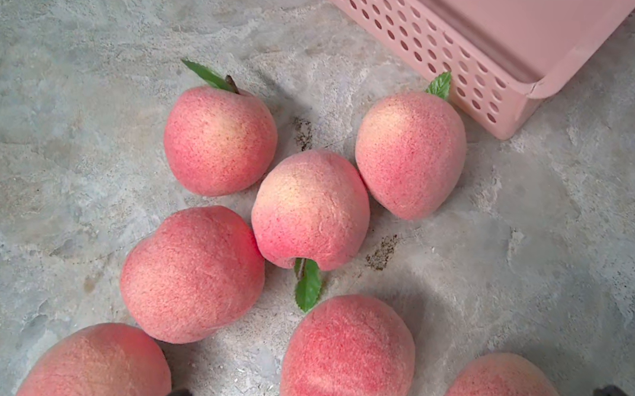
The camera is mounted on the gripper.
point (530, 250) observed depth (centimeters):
25.6
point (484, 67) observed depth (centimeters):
22.9
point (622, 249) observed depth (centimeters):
24.1
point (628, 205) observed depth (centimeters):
24.7
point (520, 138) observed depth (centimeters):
27.8
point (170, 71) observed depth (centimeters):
38.0
